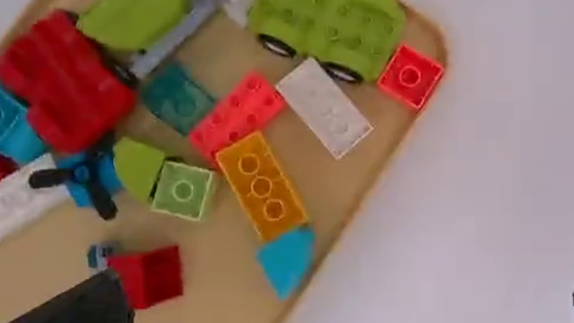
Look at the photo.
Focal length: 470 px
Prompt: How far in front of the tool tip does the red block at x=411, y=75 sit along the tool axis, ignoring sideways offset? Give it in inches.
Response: 8.6 in

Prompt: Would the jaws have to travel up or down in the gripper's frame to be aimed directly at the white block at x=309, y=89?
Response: Down

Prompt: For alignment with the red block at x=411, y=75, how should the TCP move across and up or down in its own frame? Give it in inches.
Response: 1.5 in to the right / 1.3 in down

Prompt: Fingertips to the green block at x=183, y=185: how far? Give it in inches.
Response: 8.8 in

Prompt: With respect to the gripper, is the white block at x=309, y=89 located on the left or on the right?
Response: Left

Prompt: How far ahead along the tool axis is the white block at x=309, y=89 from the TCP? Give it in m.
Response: 0.218 m

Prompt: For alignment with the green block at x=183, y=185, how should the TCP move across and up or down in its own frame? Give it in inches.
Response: 4.2 in to the left / 3.5 in down

